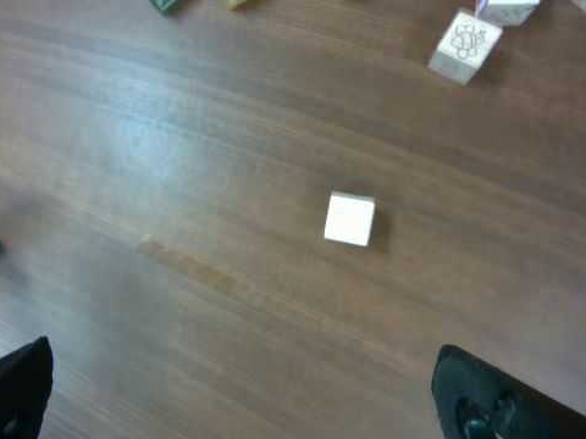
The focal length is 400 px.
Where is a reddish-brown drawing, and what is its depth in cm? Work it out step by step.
Position in the image: (468, 40)
Edges: (461, 57), (473, 26)
Apparent size = sqrt((473 - 461)^2 + (57 - 26)^2) = 33 px
Physical size ≈ 2.1 cm
Distance from the camera = focal length * physical size / apparent size = 400 * 2.1 / 33 = 25.5 cm
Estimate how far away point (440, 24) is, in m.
0.297
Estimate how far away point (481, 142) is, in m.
0.287
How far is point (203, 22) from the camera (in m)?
0.343
